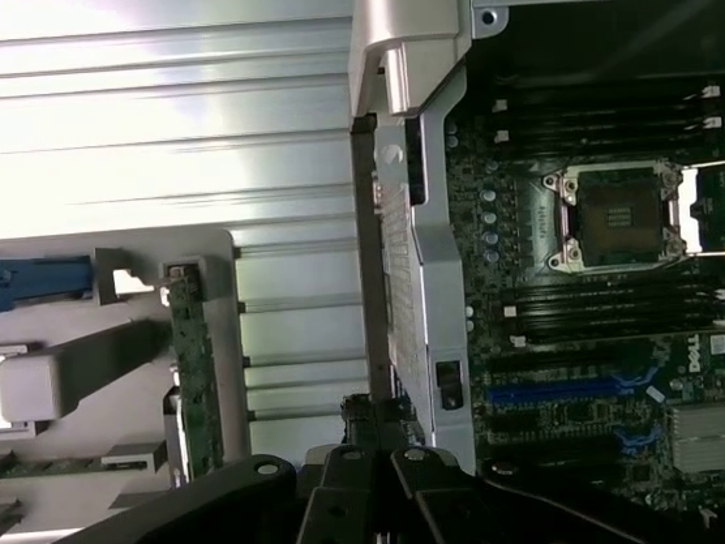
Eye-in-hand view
depth of point (34, 492)
(1) 17.8 centimeters
(2) 35.9 centimeters
Answer: (2) 35.9 centimeters
What's the range from the camera to point (131, 192)?
(1) 8.9 centimeters
(2) 36.3 centimeters
(3) 4.4 centimeters
(4) 17.9 centimeters
Answer: (2) 36.3 centimeters
I'd like the distance from the camera to point (188, 95).
(1) 36.1 centimeters
(2) 72.3 centimeters
Answer: (1) 36.1 centimeters
Point (496, 372) is how far from the camera?
(1) 36.0 centimeters
(2) 59.6 centimeters
Answer: (1) 36.0 centimeters
